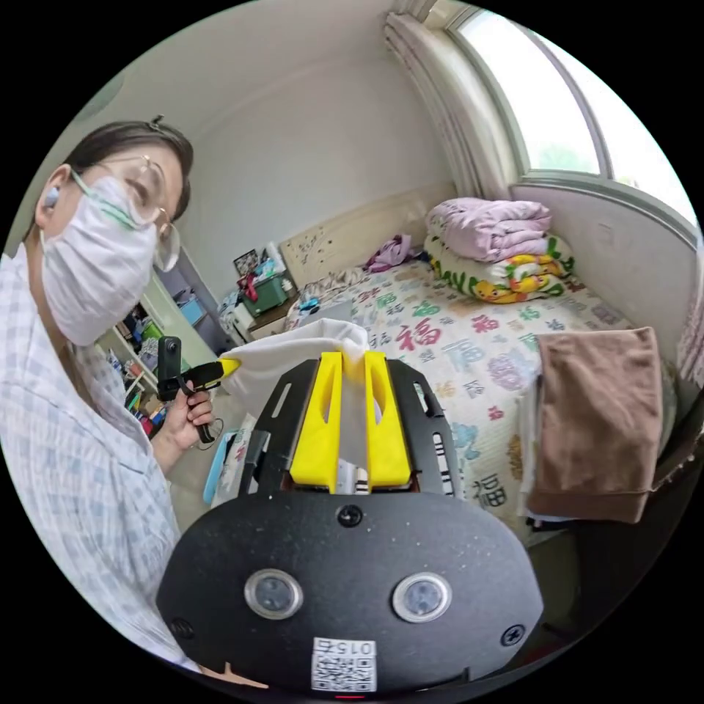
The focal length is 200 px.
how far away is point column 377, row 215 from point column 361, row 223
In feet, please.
0.6 feet

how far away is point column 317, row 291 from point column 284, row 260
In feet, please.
1.9 feet

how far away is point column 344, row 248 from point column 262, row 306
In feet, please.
3.6 feet

